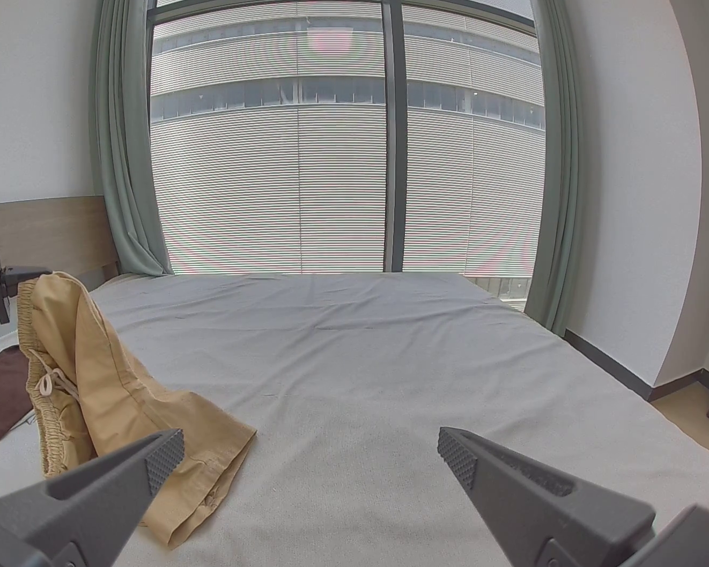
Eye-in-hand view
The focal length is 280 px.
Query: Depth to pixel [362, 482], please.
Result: 0.33 meters
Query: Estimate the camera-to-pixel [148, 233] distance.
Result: 1.24 meters
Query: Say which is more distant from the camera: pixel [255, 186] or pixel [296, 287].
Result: pixel [255, 186]
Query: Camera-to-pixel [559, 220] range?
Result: 1.41 meters
